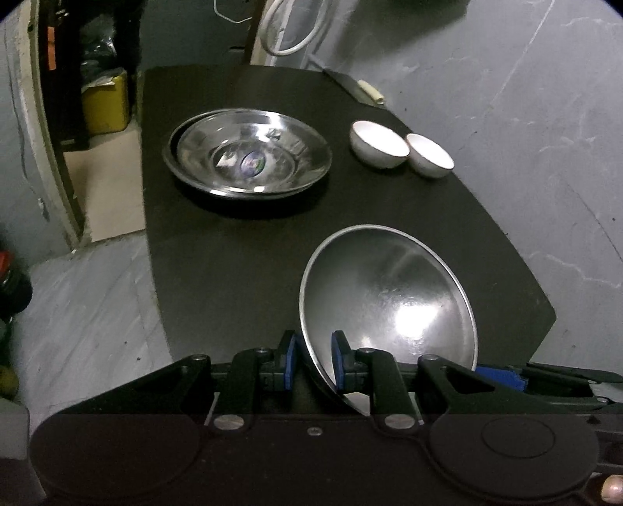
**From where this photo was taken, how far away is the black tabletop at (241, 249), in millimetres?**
It's about 234 mm away.

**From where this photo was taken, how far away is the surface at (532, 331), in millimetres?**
It's about 292 mm away.

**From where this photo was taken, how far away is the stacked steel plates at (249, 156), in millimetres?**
It's about 292 mm away.

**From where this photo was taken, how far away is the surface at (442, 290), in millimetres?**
It's about 198 mm away.

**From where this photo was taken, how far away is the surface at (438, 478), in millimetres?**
It's about 40 mm away.

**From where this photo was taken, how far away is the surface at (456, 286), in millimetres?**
It's about 195 mm away.

